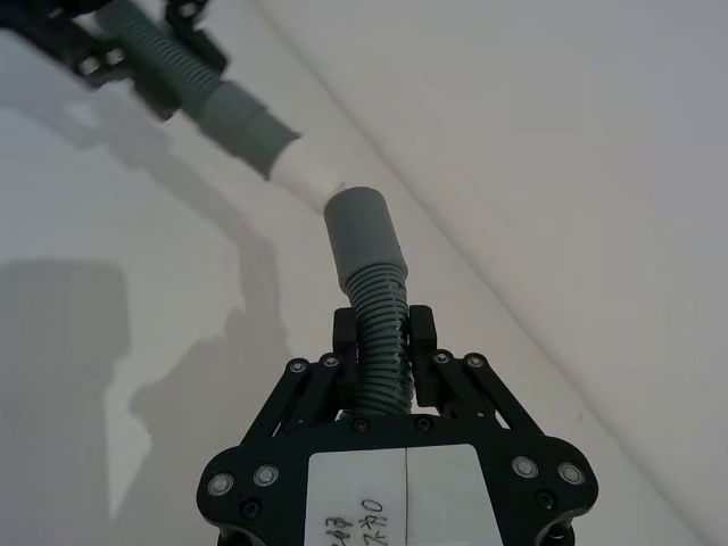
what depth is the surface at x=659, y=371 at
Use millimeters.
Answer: About 462 millimeters.
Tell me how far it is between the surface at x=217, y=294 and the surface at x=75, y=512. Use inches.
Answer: About 4.4 inches.
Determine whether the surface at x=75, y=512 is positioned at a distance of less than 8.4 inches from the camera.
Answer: Yes.
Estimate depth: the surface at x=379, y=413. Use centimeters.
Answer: About 14.3 centimeters.
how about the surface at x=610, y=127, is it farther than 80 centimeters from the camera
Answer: No.
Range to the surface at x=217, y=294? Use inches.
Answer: About 9.4 inches.
